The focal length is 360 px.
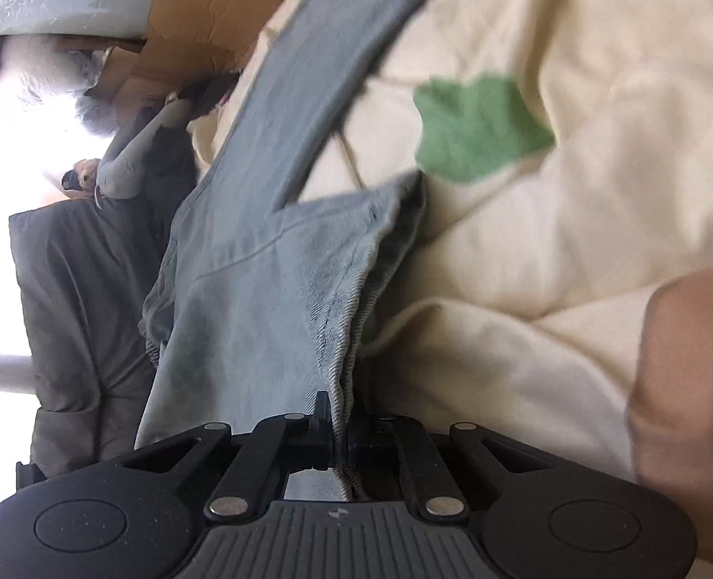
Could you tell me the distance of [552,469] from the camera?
0.062 m

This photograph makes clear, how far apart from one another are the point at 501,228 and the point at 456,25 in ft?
0.351

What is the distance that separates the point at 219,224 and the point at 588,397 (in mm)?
440

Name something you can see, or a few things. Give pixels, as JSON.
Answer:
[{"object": "shorts", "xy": [265, 294]}]

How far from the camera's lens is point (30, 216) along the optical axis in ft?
2.053

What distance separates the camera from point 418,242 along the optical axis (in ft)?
0.471

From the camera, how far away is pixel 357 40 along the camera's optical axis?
0.674 feet

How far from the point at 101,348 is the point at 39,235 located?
32.1 centimetres

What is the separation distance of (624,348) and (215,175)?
21.03 inches

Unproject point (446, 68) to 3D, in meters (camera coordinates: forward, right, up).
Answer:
(0.142, 0.041, 0.100)

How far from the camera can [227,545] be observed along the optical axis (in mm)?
43

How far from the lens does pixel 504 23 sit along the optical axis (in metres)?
0.112

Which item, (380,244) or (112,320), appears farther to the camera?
(112,320)

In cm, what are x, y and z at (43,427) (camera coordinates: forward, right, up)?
(60.0, -75.2, -31.8)

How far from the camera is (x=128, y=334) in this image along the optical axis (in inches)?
27.11

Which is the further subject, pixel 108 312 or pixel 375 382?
pixel 108 312

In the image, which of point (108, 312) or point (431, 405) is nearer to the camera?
point (431, 405)

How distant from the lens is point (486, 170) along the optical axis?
0.121 m
